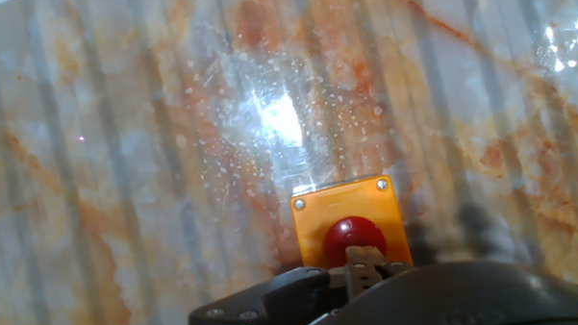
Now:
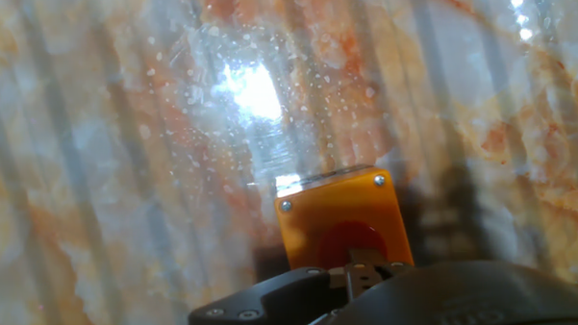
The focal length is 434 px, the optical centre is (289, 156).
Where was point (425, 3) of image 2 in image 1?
[428, 33]
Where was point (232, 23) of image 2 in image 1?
[259, 50]
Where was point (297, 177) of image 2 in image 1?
[312, 184]
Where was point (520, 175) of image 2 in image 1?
[516, 188]
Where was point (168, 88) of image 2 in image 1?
[203, 104]
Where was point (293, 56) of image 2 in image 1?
[311, 78]
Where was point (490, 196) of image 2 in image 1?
[487, 207]
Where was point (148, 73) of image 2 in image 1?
[186, 91]
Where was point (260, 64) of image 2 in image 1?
[281, 85]
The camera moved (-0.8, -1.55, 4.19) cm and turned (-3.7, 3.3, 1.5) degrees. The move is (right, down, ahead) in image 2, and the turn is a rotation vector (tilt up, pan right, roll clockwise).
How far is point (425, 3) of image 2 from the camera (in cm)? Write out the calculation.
In image 1: (428, 33)
Lens distortion: small
Without the rotation = (428, 33) rotated by (3.7, -3.3, -1.5) degrees = (400, 1)
Shift in x = 400 − 425 = -25 px
Pixels from centre = 400 − 289 = 111 px
Depth = (focal length × move right − pixels from centre × move ahead) ÷ shift = (434 × (-0.8) − 111 × 4.19) ÷ (-25) = (-347.2 − 465.09) ÷ (-25) = -812.29 ÷ (-25) = 32.5 cm
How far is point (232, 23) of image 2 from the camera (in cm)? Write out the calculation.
In image 1: (259, 50)
Lens distortion: small
Without the rotation = (259, 50) rotated by (3.7, -3.3, -1.5) degrees = (230, 20)
Shift in y = 20 − 23 = -3 px, too small to triangulate
Depth ≈ 31.5 cm
